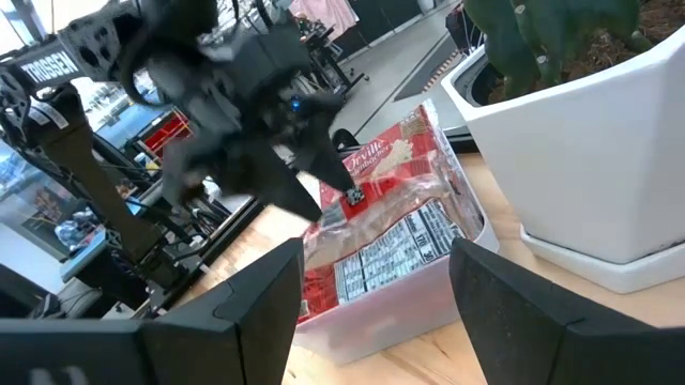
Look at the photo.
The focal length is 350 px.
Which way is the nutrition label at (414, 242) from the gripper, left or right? Confirmed: right.
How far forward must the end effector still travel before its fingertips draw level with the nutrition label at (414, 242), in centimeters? Something like 12.7cm.
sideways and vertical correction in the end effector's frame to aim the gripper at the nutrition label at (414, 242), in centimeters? Go 3.8cm right and 6.4cm down.
